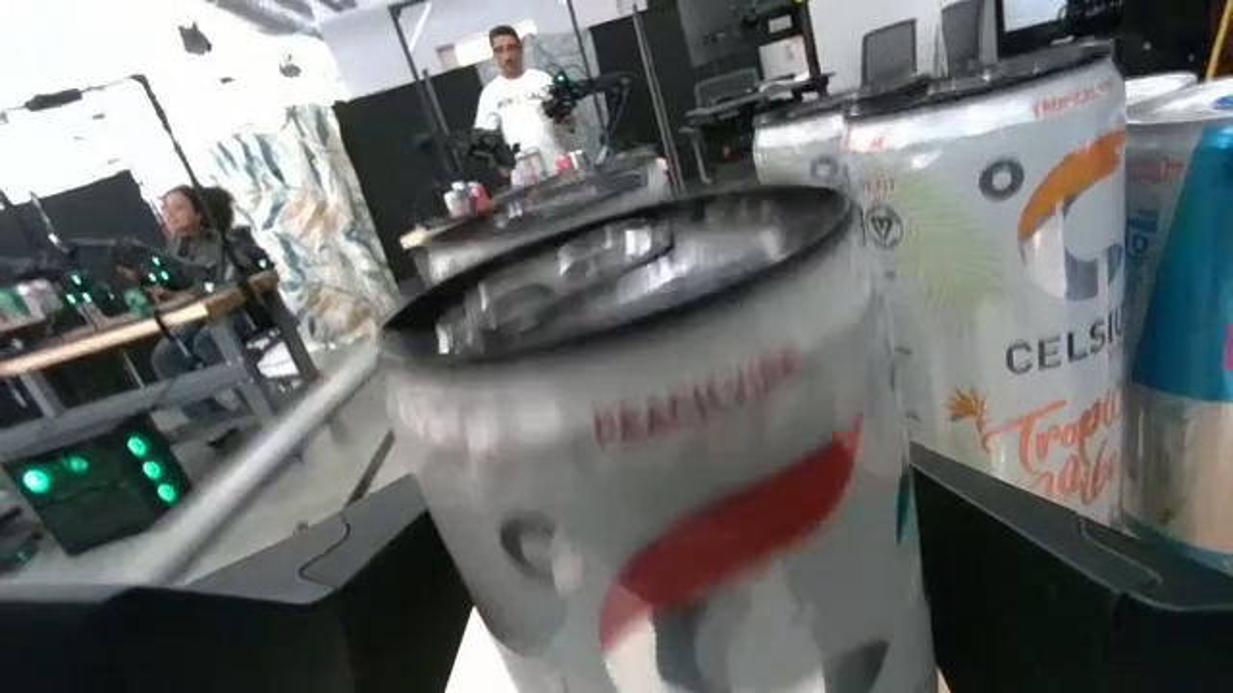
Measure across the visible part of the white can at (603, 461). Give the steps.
Physical size ~ 5.2 cm
Edge pixels: (421, 483), (899, 427)
Apparent size = sqrt((899 - 421)**2 + (483 - 427)**2) = 481 px
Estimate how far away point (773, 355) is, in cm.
5.6
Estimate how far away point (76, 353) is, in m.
2.698
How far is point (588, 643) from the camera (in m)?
0.067
